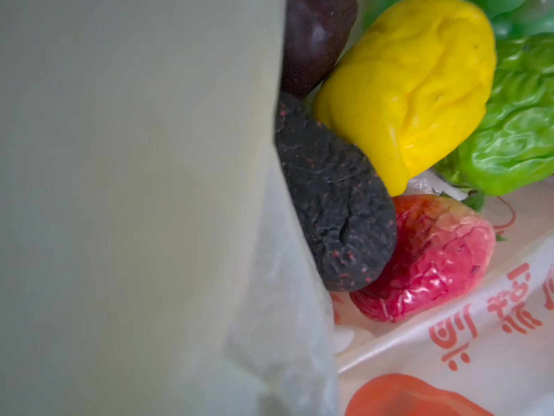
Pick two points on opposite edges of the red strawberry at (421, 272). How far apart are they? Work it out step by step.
Physical size ~ 5.9 cm
Edges: (401, 319), (454, 200)
Size in the image = sqrt((454 - 401)**2 + (319 - 200)**2) = 130 px
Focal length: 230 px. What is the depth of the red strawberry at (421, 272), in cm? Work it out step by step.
Depth = focal length * physical size / size in the image = 230 * 5.9 / 130 = 10.4 cm
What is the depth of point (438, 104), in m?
0.094
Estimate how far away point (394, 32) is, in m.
0.097
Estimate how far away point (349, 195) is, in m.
0.090
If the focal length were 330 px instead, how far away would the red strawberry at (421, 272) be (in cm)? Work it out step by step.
Depth = focal length * physical size / size in the image = 330 * 5.9 / 130 = 15.0 cm
